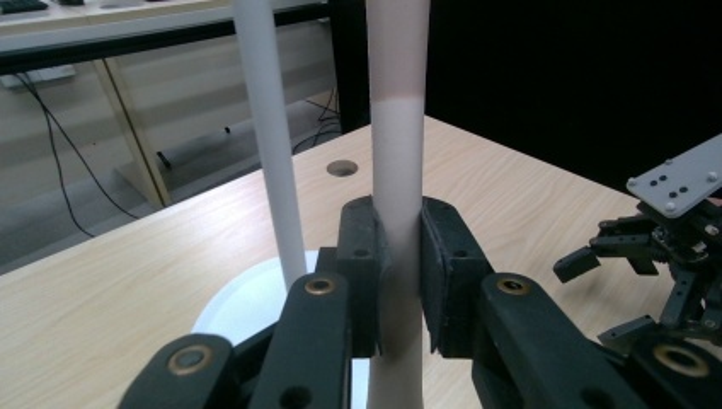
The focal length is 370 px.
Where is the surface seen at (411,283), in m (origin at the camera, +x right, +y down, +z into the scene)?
(0.013, 0.020, 0.095)

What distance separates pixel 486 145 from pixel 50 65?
36.41 inches

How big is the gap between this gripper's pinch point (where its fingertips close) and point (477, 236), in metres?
0.361

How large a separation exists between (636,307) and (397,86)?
41.0 cm

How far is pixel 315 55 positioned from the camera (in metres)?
1.823

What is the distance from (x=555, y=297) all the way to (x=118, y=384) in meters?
0.413

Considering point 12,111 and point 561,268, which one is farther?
point 12,111

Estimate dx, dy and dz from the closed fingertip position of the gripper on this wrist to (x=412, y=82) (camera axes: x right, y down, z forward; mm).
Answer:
(2, -36, -28)

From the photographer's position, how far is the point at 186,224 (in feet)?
1.530

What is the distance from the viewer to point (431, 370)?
1.042 feet

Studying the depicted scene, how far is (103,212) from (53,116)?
511mm

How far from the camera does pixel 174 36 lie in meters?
0.957

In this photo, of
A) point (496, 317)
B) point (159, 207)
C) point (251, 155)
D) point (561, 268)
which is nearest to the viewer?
point (496, 317)

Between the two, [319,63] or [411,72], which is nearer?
[411,72]

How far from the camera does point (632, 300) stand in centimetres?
37.5

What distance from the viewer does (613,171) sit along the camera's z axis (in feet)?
3.086

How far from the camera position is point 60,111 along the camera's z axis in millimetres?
1108

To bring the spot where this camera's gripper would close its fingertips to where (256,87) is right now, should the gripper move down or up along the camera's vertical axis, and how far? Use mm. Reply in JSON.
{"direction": "up", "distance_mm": 68}

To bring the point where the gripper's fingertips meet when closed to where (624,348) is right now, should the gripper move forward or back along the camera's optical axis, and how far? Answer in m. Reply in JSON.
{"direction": "forward", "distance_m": 0.164}

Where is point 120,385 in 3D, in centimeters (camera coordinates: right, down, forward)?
(-20.0, 15.0, 30.4)

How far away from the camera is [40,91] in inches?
41.47

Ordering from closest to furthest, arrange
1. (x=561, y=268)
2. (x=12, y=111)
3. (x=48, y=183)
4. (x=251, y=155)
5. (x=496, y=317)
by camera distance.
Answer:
(x=496, y=317)
(x=561, y=268)
(x=12, y=111)
(x=48, y=183)
(x=251, y=155)

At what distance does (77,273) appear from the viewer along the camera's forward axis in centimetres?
40.0

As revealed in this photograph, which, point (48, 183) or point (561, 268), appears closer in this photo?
point (561, 268)

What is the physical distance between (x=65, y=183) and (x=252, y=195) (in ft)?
3.457

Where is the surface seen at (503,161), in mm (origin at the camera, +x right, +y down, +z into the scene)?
(229, -71, 595)

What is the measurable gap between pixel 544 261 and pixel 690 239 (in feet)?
0.502
